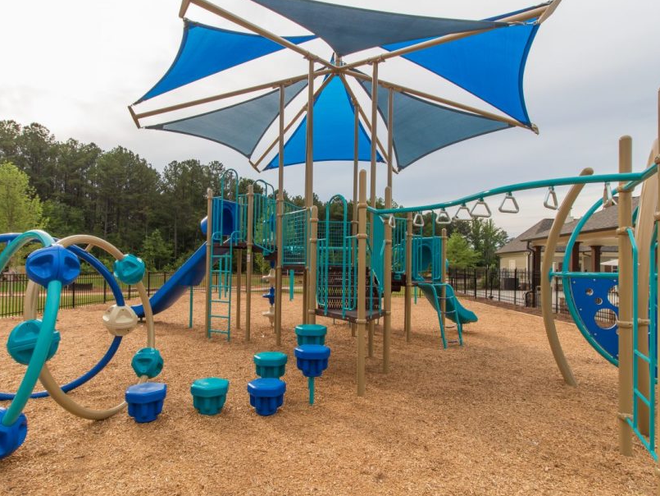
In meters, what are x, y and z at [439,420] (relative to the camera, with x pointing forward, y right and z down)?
(4.02, 1.09, 1.74)

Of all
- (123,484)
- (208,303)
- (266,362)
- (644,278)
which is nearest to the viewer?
(123,484)

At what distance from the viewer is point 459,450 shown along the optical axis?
338 centimetres

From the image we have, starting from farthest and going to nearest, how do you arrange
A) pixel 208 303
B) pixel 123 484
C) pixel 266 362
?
pixel 208 303 → pixel 266 362 → pixel 123 484

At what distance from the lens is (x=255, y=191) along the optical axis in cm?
873

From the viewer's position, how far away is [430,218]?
10.4m

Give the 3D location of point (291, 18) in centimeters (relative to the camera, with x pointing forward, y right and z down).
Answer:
(471, -49, -284)

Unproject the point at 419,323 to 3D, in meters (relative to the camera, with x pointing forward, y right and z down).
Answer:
(10.81, 2.40, 2.06)

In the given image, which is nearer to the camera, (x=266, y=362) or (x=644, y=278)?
(x=644, y=278)

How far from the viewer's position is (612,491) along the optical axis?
2869 millimetres

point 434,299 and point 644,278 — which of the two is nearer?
point 644,278

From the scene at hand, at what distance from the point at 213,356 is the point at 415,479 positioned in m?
4.32

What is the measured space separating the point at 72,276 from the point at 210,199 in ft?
18.0

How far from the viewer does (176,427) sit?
360 cm

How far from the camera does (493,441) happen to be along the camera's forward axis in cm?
359

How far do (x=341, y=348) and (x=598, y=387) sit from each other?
12.6 feet

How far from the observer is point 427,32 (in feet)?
16.2

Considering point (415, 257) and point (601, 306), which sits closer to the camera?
point (601, 306)

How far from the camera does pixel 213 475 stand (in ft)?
9.22

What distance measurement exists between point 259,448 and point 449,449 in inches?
63.3

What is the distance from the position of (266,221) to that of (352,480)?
231 inches

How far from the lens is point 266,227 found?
8.14 metres

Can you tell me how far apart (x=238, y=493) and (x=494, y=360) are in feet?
17.4
